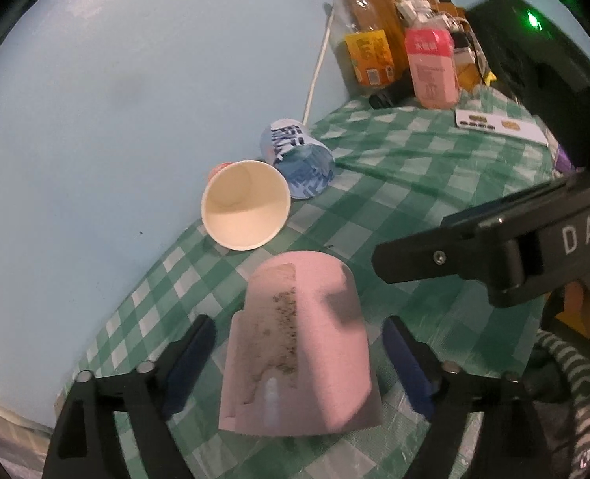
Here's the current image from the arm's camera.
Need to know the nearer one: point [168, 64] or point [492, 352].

point [492, 352]

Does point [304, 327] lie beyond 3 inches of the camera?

Yes.

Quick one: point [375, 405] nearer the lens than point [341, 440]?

Yes.

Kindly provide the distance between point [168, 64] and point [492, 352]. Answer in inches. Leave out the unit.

17.1

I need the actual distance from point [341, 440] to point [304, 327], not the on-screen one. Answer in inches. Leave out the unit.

3.5

